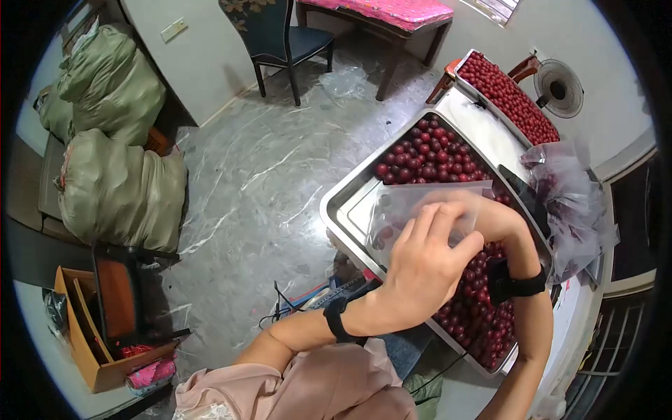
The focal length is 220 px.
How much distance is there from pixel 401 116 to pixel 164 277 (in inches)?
83.22

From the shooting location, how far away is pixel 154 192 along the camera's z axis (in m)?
0.91

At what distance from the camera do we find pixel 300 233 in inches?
49.21

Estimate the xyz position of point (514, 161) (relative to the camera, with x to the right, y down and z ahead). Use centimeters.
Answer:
(54.2, -14.1, 47.4)

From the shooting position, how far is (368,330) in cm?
19.7

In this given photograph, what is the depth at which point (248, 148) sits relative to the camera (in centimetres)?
138.9

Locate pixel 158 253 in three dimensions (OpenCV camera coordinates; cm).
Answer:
(-113.3, 29.8, 101.3)

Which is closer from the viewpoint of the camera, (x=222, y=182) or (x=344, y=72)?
(x=222, y=182)

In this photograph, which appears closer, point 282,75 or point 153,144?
point 153,144

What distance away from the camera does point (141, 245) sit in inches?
34.28

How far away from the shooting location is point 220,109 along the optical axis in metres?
1.47

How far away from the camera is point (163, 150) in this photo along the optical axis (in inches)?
50.49

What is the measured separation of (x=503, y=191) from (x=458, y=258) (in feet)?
1.47

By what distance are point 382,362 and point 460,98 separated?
0.77m

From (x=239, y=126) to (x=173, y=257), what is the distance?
1056mm

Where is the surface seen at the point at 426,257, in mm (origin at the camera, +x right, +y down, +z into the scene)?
(79, 43, 170)

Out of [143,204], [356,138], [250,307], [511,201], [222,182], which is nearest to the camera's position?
[511,201]

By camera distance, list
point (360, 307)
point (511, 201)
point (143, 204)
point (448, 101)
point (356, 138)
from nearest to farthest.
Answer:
point (360, 307) → point (511, 201) → point (448, 101) → point (143, 204) → point (356, 138)

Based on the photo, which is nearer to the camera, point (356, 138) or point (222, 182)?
point (222, 182)

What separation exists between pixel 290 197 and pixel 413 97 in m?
1.37

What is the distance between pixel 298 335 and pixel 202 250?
3.905ft

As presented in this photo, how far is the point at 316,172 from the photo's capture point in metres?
1.38

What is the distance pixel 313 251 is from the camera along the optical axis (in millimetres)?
1227
